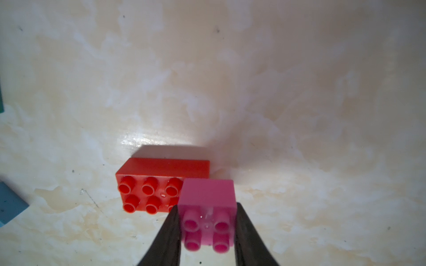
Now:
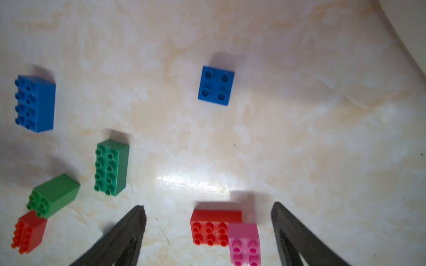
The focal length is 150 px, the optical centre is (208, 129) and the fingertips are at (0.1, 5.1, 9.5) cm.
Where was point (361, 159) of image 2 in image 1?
out of view
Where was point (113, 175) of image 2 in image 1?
out of view
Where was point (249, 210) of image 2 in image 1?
[227, 160]
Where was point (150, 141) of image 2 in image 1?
out of view
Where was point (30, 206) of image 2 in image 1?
out of view
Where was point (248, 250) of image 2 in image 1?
[213, 224]
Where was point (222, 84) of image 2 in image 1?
out of view
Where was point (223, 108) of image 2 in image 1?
out of view
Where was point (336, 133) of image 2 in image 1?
out of view
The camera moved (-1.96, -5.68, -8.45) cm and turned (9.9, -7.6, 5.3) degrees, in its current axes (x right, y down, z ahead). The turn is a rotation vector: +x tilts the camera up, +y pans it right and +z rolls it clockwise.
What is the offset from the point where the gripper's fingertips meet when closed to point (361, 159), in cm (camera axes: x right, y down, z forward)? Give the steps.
Match in image 1: out of view, so can't triangulate
Depth by eye ≈ 15.7 cm
Right of the camera ≈ 16.2 cm
Down from the camera ≈ 3.0 cm
Offset = (right, down, depth) − fingertips = (16.2, 3.0, 15.7) − (0.1, 5.1, 9.5) = (16.1, -2.1, 6.2) cm
Between the fingers? no
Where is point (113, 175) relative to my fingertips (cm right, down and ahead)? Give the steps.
Match in image 1: out of view, so can't triangulate
Depth by eye ≈ 19.3 cm
Right of the camera ≈ -12.3 cm
Down from the camera ≈ 5.6 cm
Offset = (right, down, depth) − fingertips = (-12.3, 5.6, 19.3) − (0.1, 5.1, 9.5) = (-12.4, 0.5, 9.8) cm
Between the fingers? no
